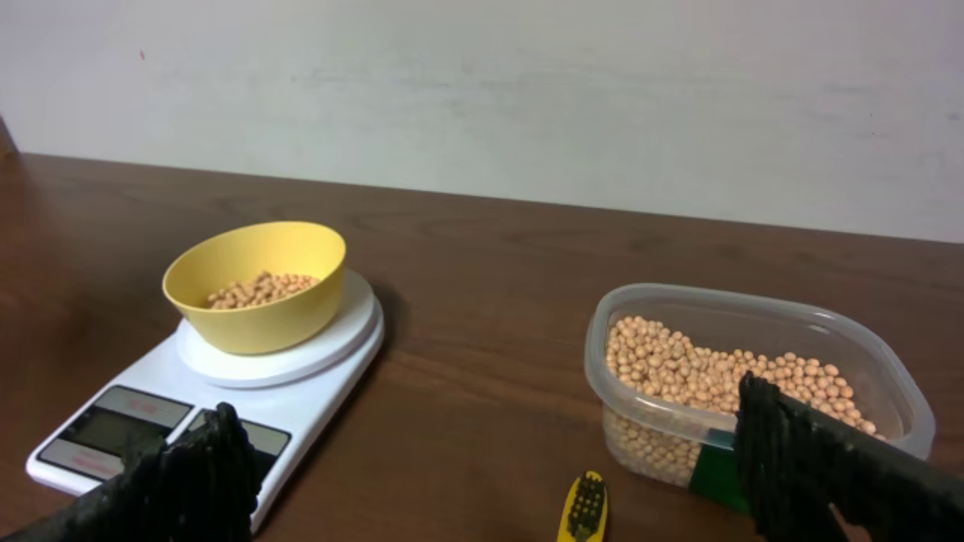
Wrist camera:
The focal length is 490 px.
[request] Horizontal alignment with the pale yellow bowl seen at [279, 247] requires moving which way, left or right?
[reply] Left
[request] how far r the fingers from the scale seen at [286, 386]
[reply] 0.259 meters
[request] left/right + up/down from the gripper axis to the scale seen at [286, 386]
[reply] 0.125 meters left; 0.131 meters down
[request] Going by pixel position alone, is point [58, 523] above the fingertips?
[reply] No
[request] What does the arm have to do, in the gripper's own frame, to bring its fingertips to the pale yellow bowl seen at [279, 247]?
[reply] 0.159 meters left; 0.074 meters down; 0.285 meters forward
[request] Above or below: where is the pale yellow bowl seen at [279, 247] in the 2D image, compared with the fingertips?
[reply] Above
